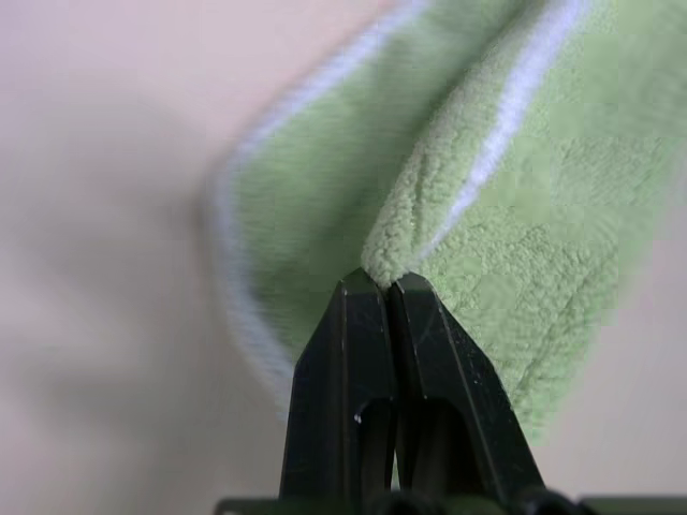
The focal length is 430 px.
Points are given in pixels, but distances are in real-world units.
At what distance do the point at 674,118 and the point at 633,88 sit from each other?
0.062 ft

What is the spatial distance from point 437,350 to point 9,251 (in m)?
0.122

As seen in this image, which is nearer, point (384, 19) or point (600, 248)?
point (600, 248)

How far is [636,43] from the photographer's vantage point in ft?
0.530

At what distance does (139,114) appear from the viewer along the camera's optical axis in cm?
13.6

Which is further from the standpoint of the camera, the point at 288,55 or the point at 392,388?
the point at 288,55

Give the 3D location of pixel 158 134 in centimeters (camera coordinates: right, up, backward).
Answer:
(-5.9, 4.0, -13.5)

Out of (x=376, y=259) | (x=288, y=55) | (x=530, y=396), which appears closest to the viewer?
(x=376, y=259)

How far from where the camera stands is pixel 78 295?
11.8 cm

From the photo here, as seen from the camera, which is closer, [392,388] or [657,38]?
[392,388]

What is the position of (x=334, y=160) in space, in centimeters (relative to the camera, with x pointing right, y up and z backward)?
(-0.3, 3.2, -13.9)

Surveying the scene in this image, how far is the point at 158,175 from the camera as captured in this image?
130 millimetres

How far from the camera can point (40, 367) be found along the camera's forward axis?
111mm

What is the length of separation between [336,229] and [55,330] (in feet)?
0.270

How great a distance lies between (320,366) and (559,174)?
10.9cm

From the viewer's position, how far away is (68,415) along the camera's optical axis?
0.109 meters

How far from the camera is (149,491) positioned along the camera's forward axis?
0.106 m

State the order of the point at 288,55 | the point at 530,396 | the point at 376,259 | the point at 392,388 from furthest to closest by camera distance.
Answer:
the point at 288,55
the point at 530,396
the point at 376,259
the point at 392,388

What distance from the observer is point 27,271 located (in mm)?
118

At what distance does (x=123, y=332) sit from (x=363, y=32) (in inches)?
5.30

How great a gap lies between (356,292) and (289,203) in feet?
0.204

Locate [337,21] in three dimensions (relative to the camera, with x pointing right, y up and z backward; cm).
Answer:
(-0.2, 9.1, -16.1)

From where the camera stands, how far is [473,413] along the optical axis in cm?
6.0
